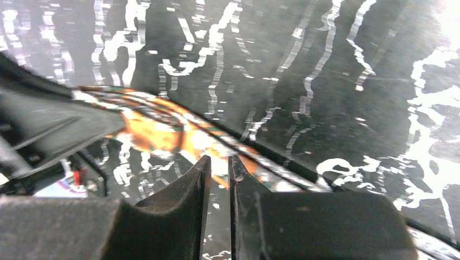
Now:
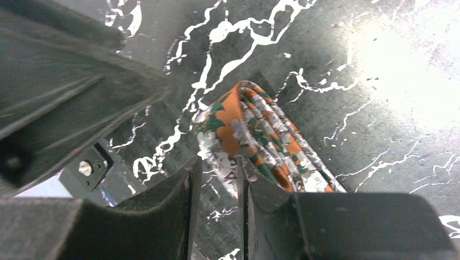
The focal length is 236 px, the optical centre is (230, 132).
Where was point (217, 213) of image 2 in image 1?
hidden
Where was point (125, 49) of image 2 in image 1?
[74, 86]
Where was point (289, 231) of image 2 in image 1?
on the gripper
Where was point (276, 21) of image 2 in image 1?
[135, 26]
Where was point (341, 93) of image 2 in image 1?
[199, 69]
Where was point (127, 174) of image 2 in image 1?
[117, 183]
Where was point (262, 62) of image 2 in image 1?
[143, 64]
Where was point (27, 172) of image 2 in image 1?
moved
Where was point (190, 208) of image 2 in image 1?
on the gripper
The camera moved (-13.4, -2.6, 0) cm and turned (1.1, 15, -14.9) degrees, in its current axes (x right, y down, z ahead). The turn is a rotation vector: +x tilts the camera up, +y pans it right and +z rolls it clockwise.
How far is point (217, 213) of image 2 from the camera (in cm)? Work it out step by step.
In image 1: hidden, so can't triangulate
Depth by eye ≈ 23.9 cm
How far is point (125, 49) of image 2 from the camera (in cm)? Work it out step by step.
In image 1: (74, 86)
Lens distortion: small
Without the rotation = (74, 86) rotated by (-1.1, -15, 14.9) degrees = (-11, 23)
Disparity in x = -11 - 125 = -136 px
Pixels from centre = -11 - 230 = -241 px
Depth = (focal length * move right - pixels from centre * move ahead) / disparity = (236 * (-13.4) - (-241) * 0) / (-136) = (-3162.4 - 0) / (-136) = -3162.4 / (-136) = 23.3 cm
